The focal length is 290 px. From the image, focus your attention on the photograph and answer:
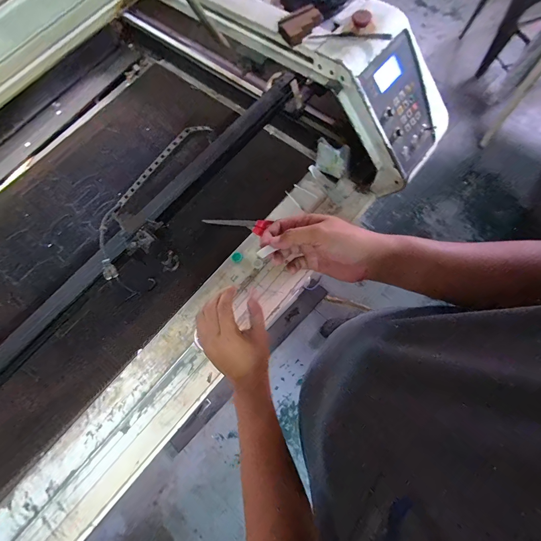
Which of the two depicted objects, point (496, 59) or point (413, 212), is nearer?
point (413, 212)

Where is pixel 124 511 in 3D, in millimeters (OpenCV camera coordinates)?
(-692, 1145, 1392)

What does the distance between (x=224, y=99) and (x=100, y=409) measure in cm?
94.7

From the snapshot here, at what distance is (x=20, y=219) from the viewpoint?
0.89 m

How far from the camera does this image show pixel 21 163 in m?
1.00

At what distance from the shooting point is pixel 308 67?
61.1cm

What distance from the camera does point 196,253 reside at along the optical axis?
888mm

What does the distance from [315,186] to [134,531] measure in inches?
68.94

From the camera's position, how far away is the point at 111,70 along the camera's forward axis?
1077 mm

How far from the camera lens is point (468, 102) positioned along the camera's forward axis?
5.861ft

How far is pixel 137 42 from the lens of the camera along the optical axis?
3.555 ft

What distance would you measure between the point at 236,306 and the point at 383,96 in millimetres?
558

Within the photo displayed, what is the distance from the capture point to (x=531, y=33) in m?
1.67

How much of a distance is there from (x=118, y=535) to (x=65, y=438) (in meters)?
1.15

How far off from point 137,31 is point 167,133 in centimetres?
46.9

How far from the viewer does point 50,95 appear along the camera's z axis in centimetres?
101.7

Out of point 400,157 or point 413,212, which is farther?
point 413,212

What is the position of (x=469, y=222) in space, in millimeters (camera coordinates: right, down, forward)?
(1177, -283, 1733)

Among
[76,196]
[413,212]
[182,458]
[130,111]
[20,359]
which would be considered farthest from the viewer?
[413,212]

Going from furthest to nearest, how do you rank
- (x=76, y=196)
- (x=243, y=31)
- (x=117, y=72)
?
(x=117, y=72) → (x=76, y=196) → (x=243, y=31)

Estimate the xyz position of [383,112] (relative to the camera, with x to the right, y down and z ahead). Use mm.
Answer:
(233, -327, 608)

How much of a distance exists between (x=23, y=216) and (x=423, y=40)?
2.64 m
